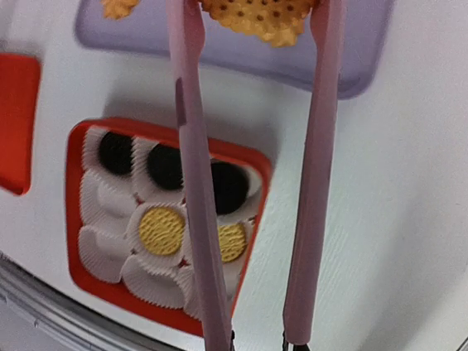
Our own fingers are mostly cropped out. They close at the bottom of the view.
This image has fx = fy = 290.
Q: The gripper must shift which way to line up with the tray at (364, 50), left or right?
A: right
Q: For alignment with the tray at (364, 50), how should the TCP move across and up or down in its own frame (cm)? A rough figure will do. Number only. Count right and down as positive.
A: 10, -11
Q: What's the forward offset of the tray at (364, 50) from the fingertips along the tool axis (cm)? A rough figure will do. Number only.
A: 19
